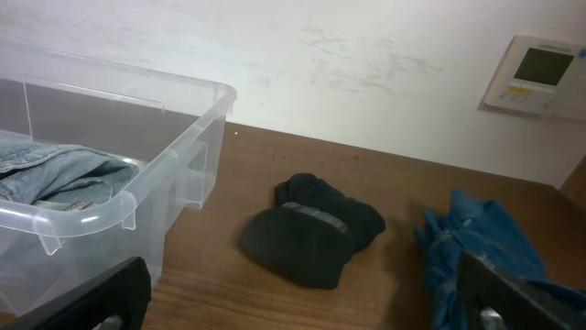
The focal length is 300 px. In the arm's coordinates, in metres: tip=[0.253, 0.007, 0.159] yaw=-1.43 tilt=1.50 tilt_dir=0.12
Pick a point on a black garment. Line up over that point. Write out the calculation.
Black garment: at (306, 191)
Going straight down, the gripper lands: below the picture
Gap right in the picture ≈ 0.043 m
Gap up in the picture ≈ 0.253 m
Picture right, in the arm's axes = (cos(yaw), sin(yaw)) = (cos(-1.43), sin(-1.43)) = (0.140, -0.990)
Picture up, in the arm's axes = (-sin(yaw), cos(yaw)) = (0.990, 0.140)
Move = gap right * picture right + gap up * picture up = 0.043 * (0.140, -0.990) + 0.253 * (0.990, 0.140) = (0.256, -0.007) m
Target = tip + move = (0.253, 0.007) + (0.256, -0.007) = (0.509, 0.000) m
Distance to move = sqrt(0.256^2 + (-0.007)^2) = 0.256 m
Lined up to begin with (within 0.02 m)? 0.256 >= 0.02, so no
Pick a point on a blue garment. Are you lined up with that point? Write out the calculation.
Blue garment: at (61, 177)
Going straight down, the gripper lands: below the picture
Gap right in the picture ≈ -0.239 m
Gap up in the picture ≈ 0.217 m
Picture right, in the arm's axes = (cos(yaw), sin(yaw)) = (cos(-1.43), sin(-1.43)) = (0.140, -0.990)
Picture up, in the arm's axes = (-sin(yaw), cos(yaw)) = (0.990, 0.140)
Move = gap right * picture right + gap up * picture up = -0.239 * (0.140, -0.990) + 0.217 * (0.990, 0.140) = (0.181, 0.267) m
Target = tip + move = (0.253, 0.007) + (0.181, 0.267) = (0.434, 0.274) m
Distance to move = sqrt(0.181^2 + 0.267^2) = 0.323 m
Lined up (within 0.02 m)? 0.323 >= 0.02, so no
